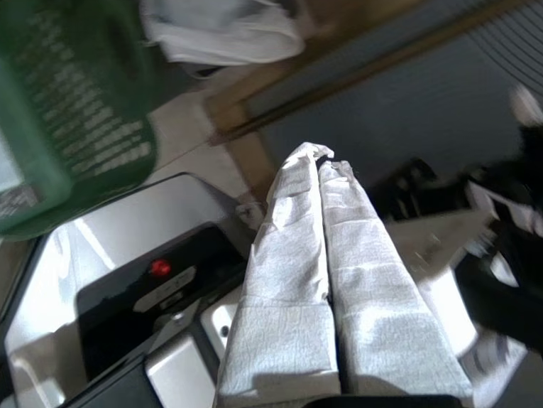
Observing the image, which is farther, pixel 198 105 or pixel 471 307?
pixel 198 105

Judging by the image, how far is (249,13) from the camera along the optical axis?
2.742 ft

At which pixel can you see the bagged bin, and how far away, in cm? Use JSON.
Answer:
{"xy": [221, 5], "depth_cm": 78.8}

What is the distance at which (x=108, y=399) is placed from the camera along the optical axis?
0.399 m

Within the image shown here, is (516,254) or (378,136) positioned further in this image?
(378,136)

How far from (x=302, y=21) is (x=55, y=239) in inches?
25.05

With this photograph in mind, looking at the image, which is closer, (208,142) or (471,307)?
(471,307)

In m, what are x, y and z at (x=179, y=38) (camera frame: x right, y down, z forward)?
(-0.146, -0.262, 0.729)

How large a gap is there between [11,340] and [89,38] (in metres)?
0.438

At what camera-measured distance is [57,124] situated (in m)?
0.839

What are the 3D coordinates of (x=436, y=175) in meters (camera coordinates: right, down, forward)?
(0.264, -0.045, 0.745)

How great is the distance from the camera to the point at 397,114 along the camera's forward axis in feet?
2.722

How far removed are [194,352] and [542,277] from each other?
0.972 feet

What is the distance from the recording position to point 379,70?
0.799 metres

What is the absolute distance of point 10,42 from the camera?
2.633 ft

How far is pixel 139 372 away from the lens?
40.7cm

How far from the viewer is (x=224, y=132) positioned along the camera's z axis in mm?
1132

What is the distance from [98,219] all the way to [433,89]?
56.8cm
